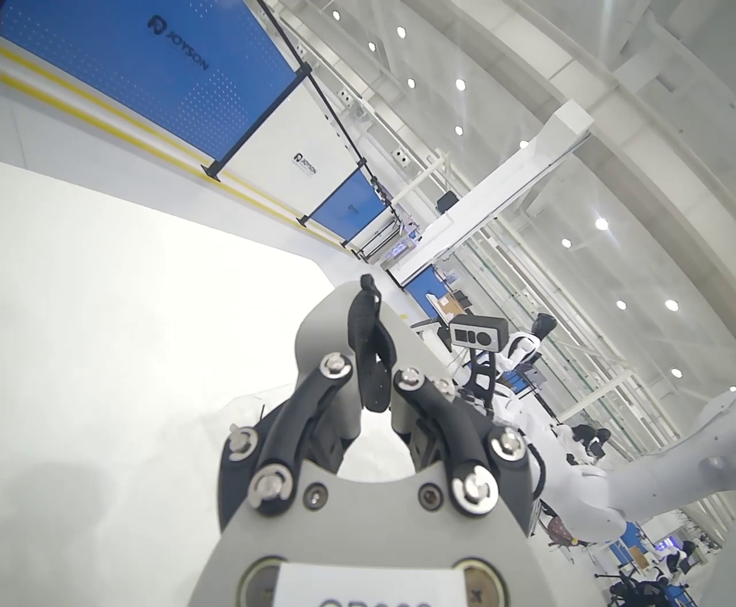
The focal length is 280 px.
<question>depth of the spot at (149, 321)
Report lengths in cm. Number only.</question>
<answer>28.5</answer>
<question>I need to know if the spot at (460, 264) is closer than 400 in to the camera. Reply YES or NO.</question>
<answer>YES</answer>
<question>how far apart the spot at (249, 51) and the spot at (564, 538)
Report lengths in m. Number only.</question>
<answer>4.541</answer>
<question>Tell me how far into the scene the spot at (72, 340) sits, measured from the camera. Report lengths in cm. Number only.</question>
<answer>21.2</answer>
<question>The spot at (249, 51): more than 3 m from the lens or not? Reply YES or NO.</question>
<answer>NO</answer>
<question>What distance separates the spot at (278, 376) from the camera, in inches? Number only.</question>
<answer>15.6</answer>
